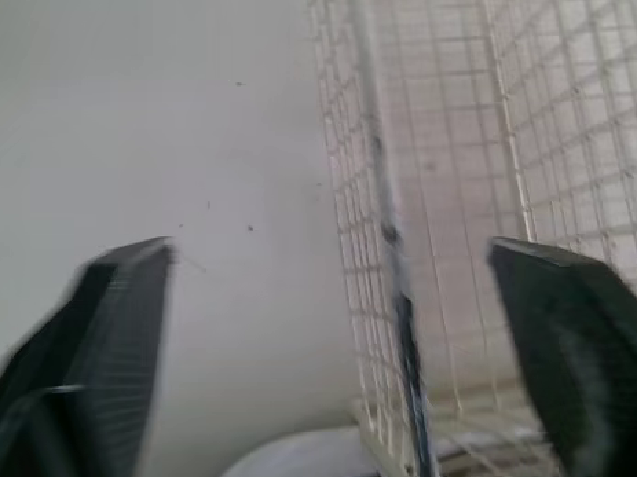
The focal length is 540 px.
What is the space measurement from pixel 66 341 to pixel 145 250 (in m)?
0.024

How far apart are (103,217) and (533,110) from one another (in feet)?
0.553

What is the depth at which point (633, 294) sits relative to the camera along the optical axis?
0.073 m

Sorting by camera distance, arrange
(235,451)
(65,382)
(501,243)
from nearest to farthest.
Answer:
(65,382), (501,243), (235,451)

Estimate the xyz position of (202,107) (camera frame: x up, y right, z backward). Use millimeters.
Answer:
(50, -44, -202)

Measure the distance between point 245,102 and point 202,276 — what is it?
0.068 metres

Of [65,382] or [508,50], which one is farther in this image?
[508,50]

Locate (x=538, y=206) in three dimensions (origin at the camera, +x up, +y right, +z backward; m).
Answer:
(0.012, 0.083, -0.208)

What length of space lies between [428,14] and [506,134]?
0.185 feet

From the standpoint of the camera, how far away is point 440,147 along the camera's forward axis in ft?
0.684

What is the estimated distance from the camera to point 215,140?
20.1 centimetres

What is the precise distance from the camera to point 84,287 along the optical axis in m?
0.073

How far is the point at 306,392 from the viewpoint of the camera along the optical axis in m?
0.193

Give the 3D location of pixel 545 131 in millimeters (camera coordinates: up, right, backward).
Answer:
(42, 88, -211)

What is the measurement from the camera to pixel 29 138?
0.195 metres

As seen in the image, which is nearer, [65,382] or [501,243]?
[65,382]

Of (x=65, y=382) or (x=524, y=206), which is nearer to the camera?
(x=65, y=382)

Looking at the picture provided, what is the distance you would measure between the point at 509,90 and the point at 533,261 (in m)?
0.147

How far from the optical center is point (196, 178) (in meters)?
0.199

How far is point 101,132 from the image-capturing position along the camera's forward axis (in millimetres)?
198

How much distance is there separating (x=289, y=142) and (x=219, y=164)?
0.028 m

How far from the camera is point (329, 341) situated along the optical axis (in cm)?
19.6

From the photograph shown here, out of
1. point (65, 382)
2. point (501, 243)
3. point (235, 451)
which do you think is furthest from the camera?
point (235, 451)
